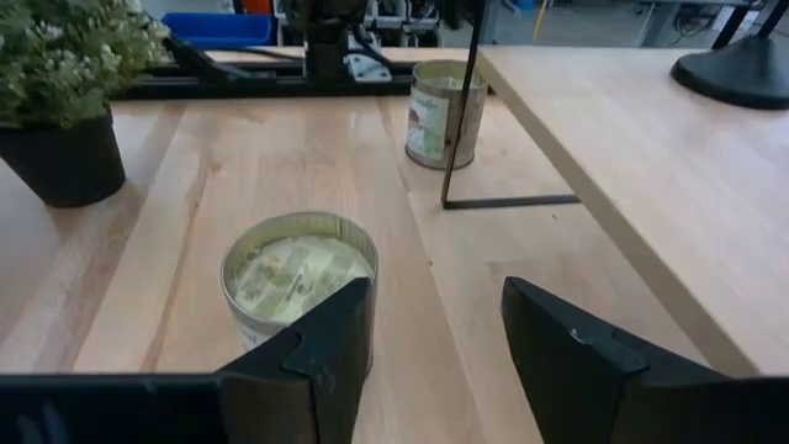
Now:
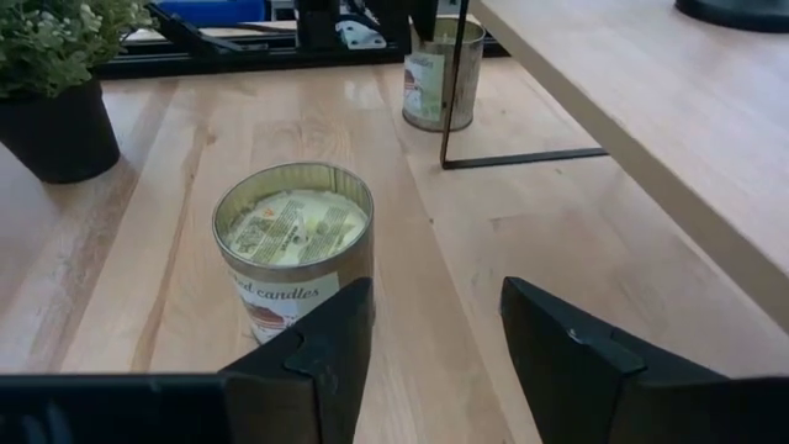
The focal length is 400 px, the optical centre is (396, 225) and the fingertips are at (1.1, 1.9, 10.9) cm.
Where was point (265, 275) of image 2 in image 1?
[270, 330]
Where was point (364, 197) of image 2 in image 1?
[368, 249]
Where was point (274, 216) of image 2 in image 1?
[279, 263]
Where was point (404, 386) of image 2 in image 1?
[400, 436]
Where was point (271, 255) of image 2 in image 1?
[276, 306]
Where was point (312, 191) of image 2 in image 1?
[317, 238]
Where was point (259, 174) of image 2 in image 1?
[267, 221]
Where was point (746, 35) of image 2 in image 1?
[736, 110]
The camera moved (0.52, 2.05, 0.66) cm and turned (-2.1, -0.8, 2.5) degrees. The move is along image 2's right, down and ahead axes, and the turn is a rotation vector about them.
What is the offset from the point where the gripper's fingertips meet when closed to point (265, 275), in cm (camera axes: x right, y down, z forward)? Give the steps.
In image 1: (270, 330)
Lens distortion: small
Corrected for the turn = (270, 330) rotated by (2.1, 0.8, -2.5) degrees = (282, 319)
Shift in y = 319 - 275 = 44 px
Pixels from centre = 319 - 225 = 94 px
Depth = (focal length · move down - pixels from centre · move ahead) / shift = (400 · 2.05 - 94 · 0.66) / 44 = (820 - 62.04) / 44 = 757.96 / 44 = 17.2 cm
Right of the camera = (x - centre x) · depth / focal length = (265 - 396) · 17.2 / 400 = -5.6 cm
Down from the camera = (y - centre y) · depth / focal length = (275 - 225) · 17.2 / 400 = 2.1 cm
From the fingertips = (right, down, depth) - fingertips = (-5.6, 2.1, 17.2) - (1.1, 1.9, 10.9) = (-6.7, 0.2, 6.3) cm
Would closing now pinch that exact spot? no
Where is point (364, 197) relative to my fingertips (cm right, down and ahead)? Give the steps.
In image 1: (368, 249)
Lens distortion: small
Corrected for the turn = (368, 249) rotated by (2.1, 0.8, -2.5) degrees = (374, 235)
Shift in y = 235 - 197 = 38 px
Pixels from centre = 235 - 225 = 10 px
Depth = (focal length · move down - pixels from centre · move ahead) / shift = (400 · 2.05 - 10 · 0.66) / 38 = (820 - 6.6) / 38 = 813.4 / 38 = 21.4 cm
Right of the camera = (x - centre x) · depth / focal length = (364 - 396) · 21.4 / 400 = -1.7 cm
Down from the camera = (y - centre y) · depth / focal length = (197 - 225) · 21.4 / 400 = -1.5 cm
From the fingertips = (right, down, depth) - fingertips = (-1.7, -1.5, 21.4) - (1.1, 1.9, 10.9) = (-2.8, -3.4, 10.5) cm
Would closing now pinch that exact spot? no
